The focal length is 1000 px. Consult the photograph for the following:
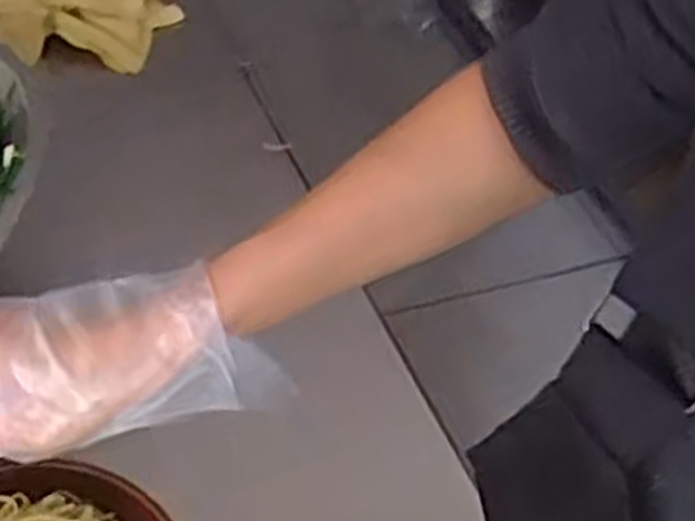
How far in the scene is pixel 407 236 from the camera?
480 mm

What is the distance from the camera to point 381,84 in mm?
2601

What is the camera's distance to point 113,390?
432 millimetres

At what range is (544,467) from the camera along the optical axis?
329mm

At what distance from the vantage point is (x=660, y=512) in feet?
0.926

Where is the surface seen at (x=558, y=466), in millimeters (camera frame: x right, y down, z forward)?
(61, 64, 320)

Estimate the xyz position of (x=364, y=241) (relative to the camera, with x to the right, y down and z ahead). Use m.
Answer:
(0.004, -0.008, 0.472)

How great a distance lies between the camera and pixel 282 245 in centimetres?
45.6

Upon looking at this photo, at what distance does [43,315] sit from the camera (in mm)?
443

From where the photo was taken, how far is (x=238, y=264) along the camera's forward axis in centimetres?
44.9

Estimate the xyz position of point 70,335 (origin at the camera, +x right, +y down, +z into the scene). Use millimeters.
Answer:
(-126, 33, 436)

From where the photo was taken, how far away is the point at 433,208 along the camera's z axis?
48.0 cm
